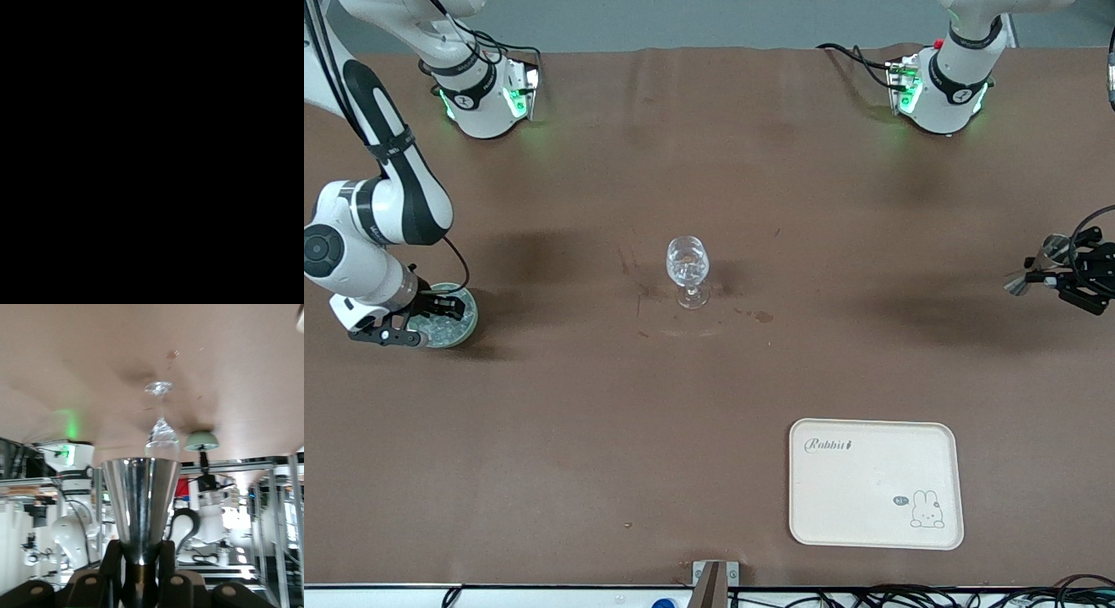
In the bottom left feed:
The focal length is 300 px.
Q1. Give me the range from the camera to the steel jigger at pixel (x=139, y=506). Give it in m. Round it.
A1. 0.14 m, roughly.

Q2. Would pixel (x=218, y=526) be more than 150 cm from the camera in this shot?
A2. no

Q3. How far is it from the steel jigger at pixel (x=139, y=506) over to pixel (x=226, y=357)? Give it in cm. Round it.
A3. Best guess: 51 cm.

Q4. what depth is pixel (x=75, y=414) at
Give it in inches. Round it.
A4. 35 in.

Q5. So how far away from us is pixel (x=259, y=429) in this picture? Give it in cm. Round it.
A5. 116 cm or so.

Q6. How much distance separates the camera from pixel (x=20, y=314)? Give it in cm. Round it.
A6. Somewhere near 43 cm.

